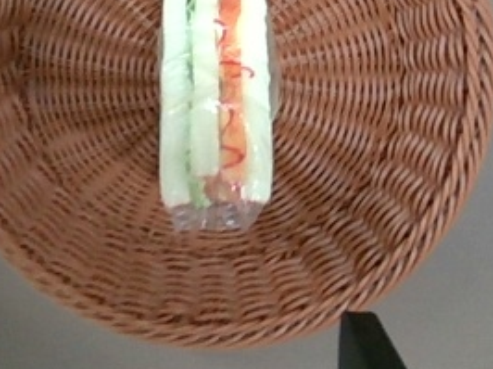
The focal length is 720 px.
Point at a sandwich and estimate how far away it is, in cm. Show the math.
Position in the image: (215, 82)
Opposite edges: (160, 80), (273, 80)
Size in the image = 273 - 160 = 113 px
Actual size: about 5.2 cm
Depth = focal length * actual size / size in the image = 720 * 5.2 / 113 = 33.1 cm
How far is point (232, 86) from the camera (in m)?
0.323
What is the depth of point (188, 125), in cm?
31.5
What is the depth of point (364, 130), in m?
0.409
